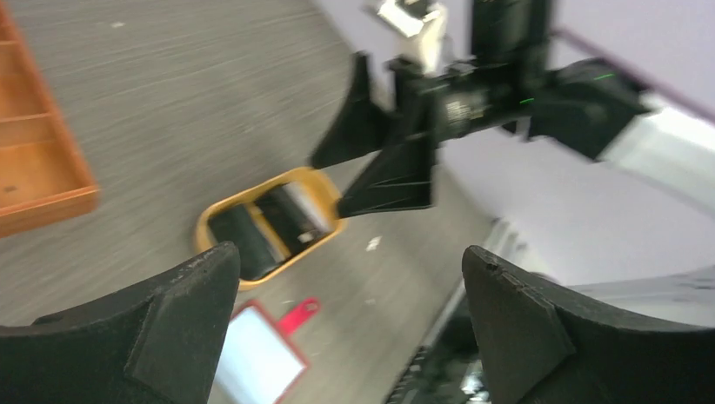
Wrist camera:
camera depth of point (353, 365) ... 0.468 meters
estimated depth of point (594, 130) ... 0.299 meters
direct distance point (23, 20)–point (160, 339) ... 0.527 meters
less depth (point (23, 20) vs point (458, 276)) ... point (23, 20)
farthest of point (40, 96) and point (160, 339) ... point (40, 96)
